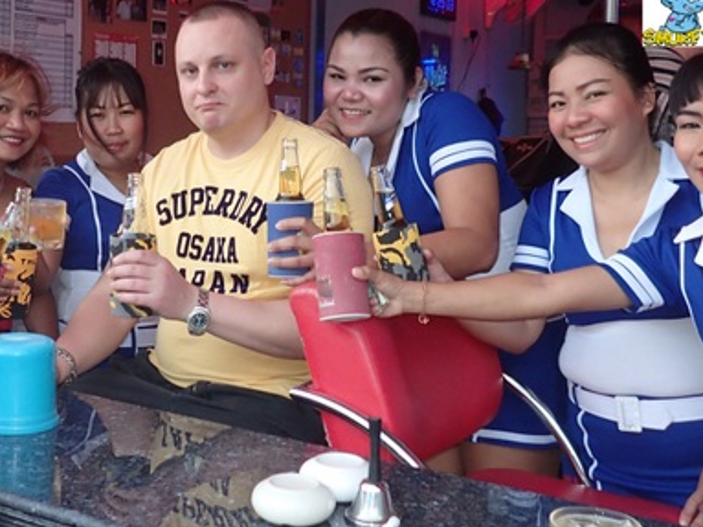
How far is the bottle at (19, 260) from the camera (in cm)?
186.0
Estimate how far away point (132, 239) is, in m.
1.65
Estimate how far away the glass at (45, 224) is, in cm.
212.0
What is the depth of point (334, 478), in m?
1.16
